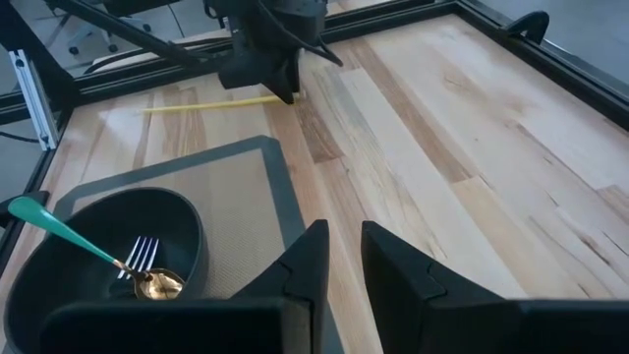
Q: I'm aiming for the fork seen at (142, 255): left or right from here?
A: left
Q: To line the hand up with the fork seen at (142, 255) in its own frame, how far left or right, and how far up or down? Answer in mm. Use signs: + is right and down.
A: -178, 120
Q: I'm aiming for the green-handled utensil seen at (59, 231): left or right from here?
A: left
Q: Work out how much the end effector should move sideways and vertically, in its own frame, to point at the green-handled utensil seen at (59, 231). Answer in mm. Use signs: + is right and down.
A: -233, 82
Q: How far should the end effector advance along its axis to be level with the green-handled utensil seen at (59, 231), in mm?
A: 143
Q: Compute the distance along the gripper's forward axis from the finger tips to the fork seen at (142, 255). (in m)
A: 0.164
